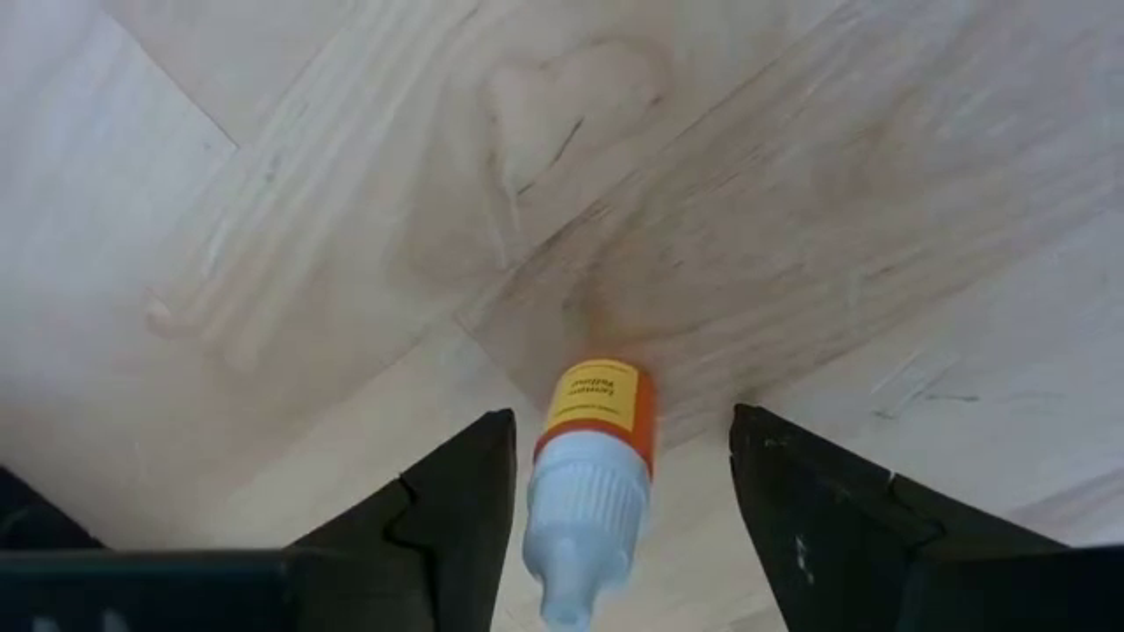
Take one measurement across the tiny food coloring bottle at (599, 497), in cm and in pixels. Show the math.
Real size ~ 1.8 cm
Endpoints: (530, 486), (647, 506)
Apparent size = sqrt((647 - 530)**2 + (506 - 486)**2) = 119 px
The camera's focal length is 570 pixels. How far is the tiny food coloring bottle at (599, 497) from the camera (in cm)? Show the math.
Depth = focal length * real size / apparent size = 570 * 1.8 / 119 = 8.6 cm
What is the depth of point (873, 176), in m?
0.086
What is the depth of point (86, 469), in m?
0.142
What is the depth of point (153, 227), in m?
0.110
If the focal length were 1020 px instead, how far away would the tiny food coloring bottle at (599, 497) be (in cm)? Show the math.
Depth = focal length * real size / apparent size = 1020 * 1.8 / 119 = 15.4 cm
